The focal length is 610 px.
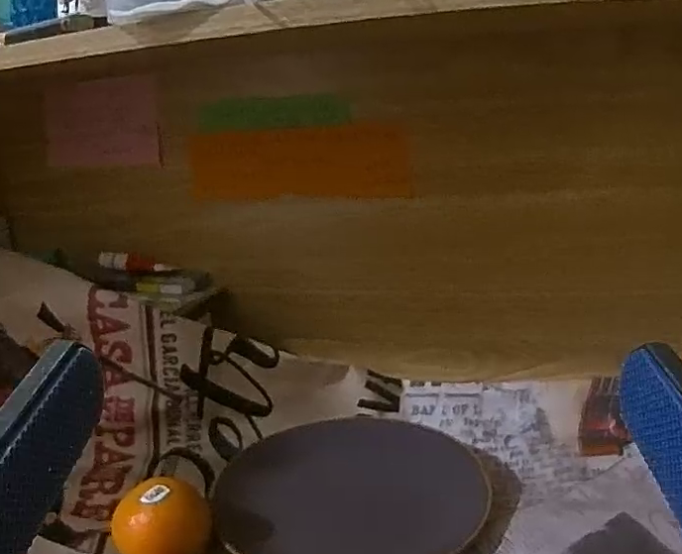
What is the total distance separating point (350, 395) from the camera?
0.54 meters

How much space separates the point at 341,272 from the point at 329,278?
0.01m

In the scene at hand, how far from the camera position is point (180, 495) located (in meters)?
0.36

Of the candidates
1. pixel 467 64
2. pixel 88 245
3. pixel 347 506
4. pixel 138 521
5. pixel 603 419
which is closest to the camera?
pixel 138 521

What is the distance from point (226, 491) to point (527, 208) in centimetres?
32.4

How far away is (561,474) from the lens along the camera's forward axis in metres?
0.44

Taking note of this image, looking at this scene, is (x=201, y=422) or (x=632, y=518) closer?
(x=632, y=518)

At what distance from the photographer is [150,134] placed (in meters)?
0.56

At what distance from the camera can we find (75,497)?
1.425 ft

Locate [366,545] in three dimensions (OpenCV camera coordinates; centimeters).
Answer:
(1.5, 18.0, 38.2)

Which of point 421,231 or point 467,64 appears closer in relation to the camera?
point 467,64

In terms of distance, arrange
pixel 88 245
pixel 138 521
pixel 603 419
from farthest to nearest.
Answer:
pixel 88 245 → pixel 603 419 → pixel 138 521

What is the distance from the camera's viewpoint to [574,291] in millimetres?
497

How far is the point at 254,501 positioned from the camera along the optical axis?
0.43 metres

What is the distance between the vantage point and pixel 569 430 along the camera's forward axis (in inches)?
19.82

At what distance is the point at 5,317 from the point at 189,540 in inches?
10.82

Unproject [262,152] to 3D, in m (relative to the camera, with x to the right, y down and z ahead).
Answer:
(-0.070, -0.110, 0.532)

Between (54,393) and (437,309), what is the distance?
462 millimetres

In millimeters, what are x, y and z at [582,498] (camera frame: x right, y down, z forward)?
(173, 168, 406)

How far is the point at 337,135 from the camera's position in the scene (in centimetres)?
50.9

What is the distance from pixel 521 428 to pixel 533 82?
0.30 meters

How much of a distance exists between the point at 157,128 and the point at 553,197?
36.6cm

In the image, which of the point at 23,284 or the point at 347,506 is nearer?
the point at 347,506
